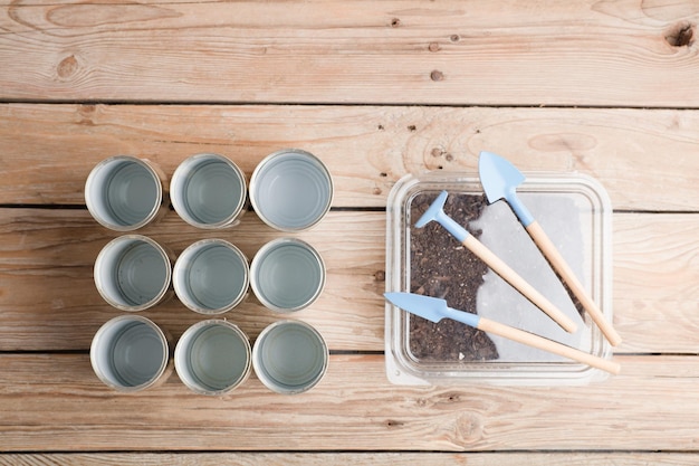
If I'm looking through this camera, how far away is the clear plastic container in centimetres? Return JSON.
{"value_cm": 79.5}
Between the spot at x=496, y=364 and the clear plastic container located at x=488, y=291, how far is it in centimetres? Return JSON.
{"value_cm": 6.6}
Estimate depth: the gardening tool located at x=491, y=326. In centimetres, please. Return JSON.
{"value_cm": 74.1}
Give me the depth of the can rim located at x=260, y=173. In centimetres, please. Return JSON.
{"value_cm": 76.8}
